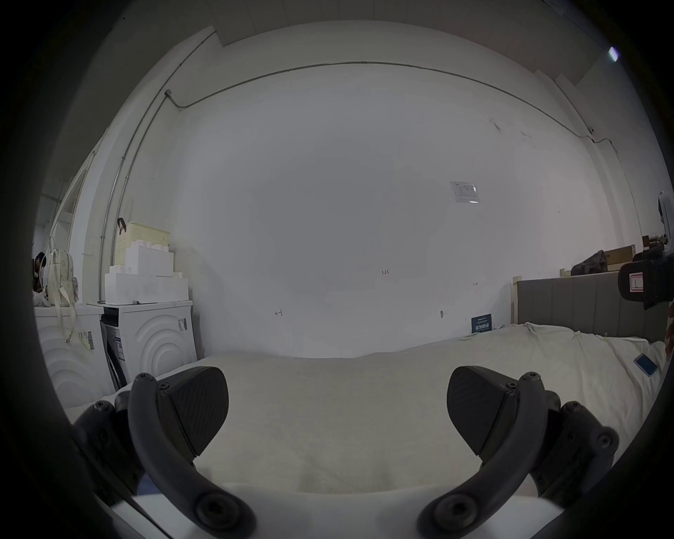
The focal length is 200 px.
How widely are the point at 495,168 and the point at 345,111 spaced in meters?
1.31

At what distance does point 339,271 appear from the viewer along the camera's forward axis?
3.777 feet

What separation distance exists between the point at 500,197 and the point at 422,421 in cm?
159.5

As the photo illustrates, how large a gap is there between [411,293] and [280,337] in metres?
0.83

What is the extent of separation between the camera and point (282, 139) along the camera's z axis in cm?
125.5

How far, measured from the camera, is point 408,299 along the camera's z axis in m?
1.11

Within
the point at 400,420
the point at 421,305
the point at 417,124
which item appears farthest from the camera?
the point at 417,124

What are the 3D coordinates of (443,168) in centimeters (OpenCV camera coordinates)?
(75.9, -72.5, 117.7)

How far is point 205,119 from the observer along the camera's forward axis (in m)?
1.35

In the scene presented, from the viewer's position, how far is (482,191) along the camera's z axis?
1.15m

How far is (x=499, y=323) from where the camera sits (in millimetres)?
1060

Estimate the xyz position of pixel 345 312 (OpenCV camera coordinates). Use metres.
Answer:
(0.043, 0.241, 1.127)

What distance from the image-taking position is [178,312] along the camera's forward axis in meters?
0.93

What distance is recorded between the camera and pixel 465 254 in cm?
112.1

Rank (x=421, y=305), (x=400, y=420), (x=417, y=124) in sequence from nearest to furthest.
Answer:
(x=400, y=420) < (x=421, y=305) < (x=417, y=124)

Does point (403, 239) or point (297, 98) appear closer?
point (403, 239)

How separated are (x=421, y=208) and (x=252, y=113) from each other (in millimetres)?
1649

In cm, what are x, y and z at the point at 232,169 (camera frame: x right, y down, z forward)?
(-80.1, -77.0, 125.8)

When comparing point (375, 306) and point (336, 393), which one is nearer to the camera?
point (336, 393)

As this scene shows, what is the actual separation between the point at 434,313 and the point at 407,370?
0.48 m

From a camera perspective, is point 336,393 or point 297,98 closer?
point 336,393

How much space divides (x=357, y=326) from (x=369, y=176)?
94.3cm

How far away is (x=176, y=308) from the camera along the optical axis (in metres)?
0.91
